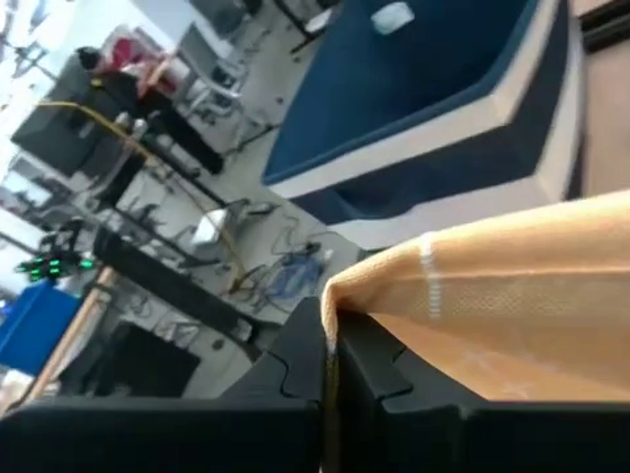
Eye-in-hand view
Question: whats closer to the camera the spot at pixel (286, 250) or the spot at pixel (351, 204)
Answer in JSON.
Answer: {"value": "spot at pixel (351, 204)"}

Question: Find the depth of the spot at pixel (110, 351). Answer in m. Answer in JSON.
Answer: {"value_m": 2.22}

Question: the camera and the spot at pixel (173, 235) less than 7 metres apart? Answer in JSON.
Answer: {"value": true}

